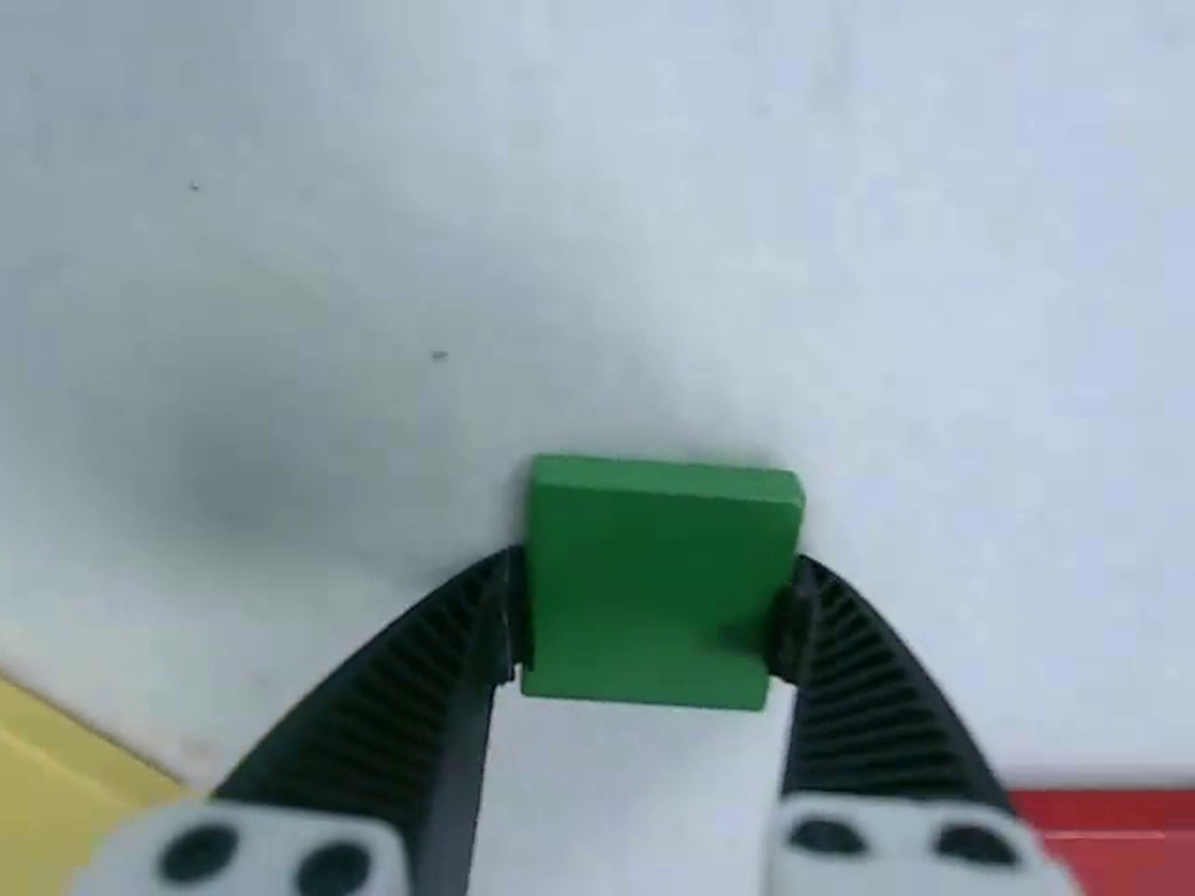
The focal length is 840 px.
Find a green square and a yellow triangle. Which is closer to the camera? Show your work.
Green square: at (663, 542), depth ≈ 10.9 cm
Yellow triangle: at (47, 794), depth ≈ 13.2 cm
Compare the depths: 10.9 < 13.2
Closer: green square
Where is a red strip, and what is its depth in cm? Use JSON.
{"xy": [1104, 840], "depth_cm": 13.1}
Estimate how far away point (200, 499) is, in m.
0.115
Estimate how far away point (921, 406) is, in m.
0.107
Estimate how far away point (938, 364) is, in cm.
10.5
